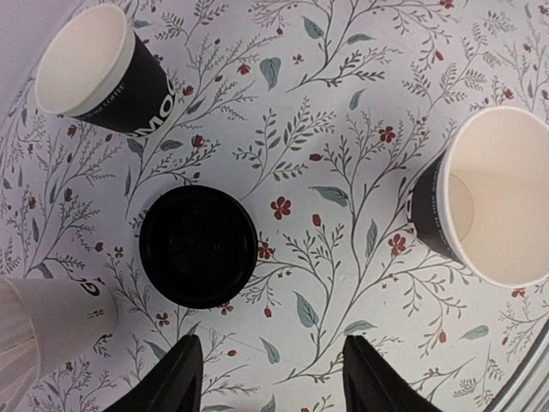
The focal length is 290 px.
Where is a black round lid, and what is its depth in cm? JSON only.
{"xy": [199, 236], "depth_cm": 22.1}
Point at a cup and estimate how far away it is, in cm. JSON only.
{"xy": [99, 77], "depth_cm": 14.6}
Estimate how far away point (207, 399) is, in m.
0.22
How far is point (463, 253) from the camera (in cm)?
10.4
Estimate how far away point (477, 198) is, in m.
0.19
